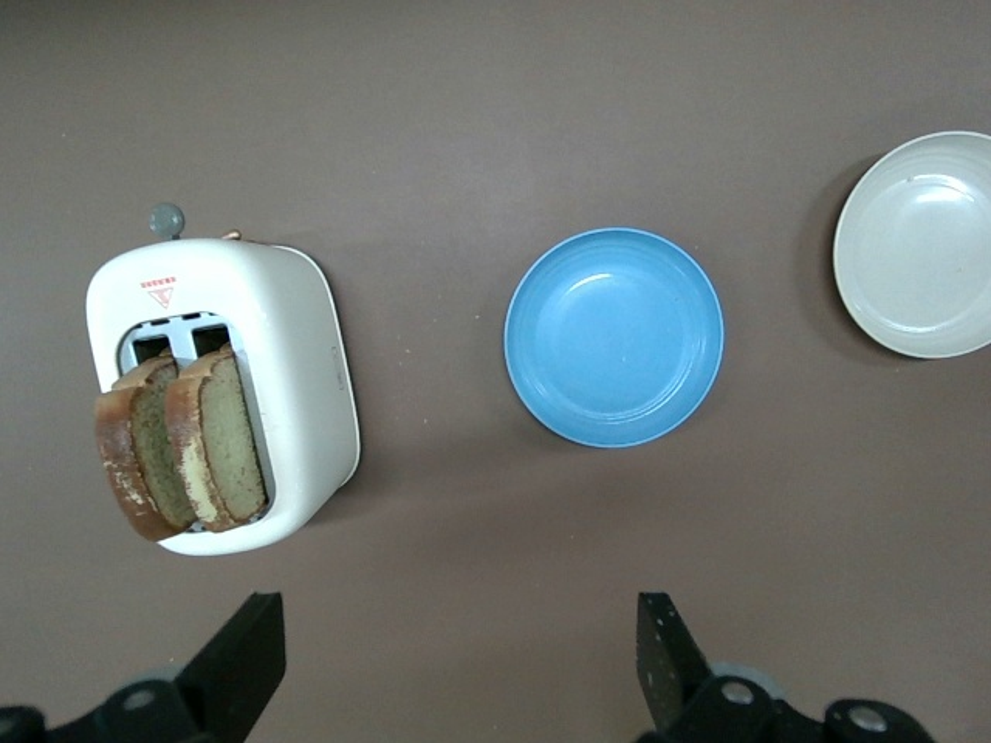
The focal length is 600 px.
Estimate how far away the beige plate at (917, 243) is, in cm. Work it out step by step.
True size ~ 19.2 cm
Opposite edges: (911, 141), (911, 356)
Apparent size = 356 - 141 = 215 px
Depth = focal length * true size / apparent size = 600 * 19.2 / 215 = 53.6 cm
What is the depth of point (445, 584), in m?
0.600
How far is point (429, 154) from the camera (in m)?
0.542
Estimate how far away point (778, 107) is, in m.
0.537
